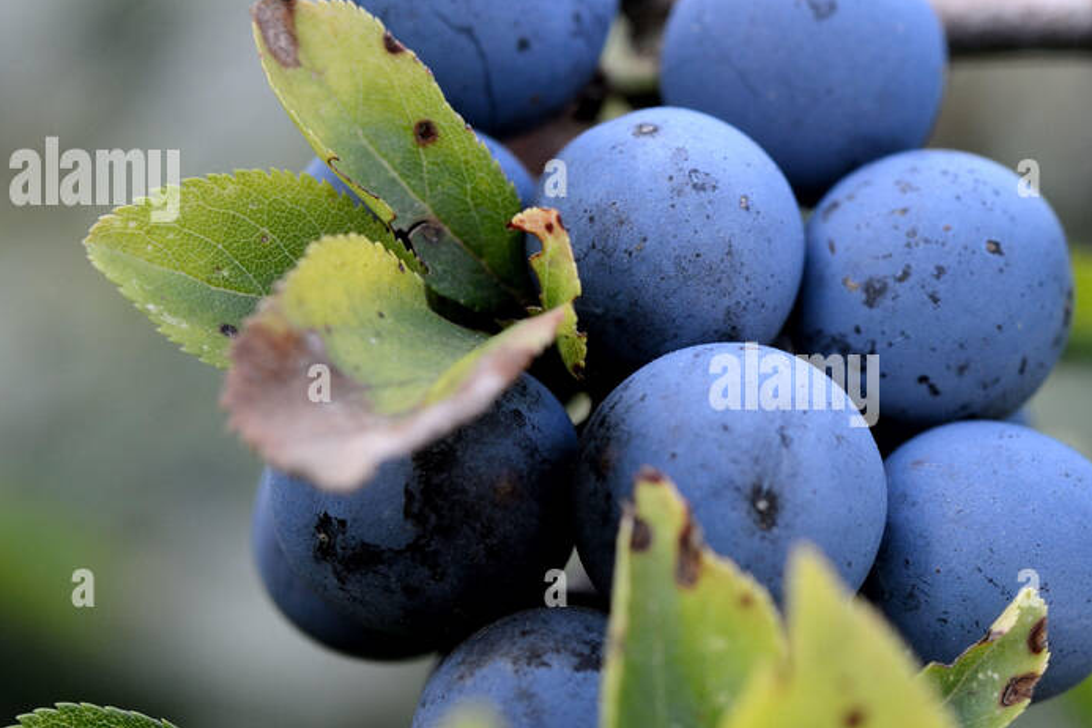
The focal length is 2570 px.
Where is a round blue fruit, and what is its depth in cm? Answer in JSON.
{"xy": [735, 459], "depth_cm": 11.0}
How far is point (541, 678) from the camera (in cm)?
11.1
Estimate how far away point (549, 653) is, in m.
0.113
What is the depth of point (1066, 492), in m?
0.120
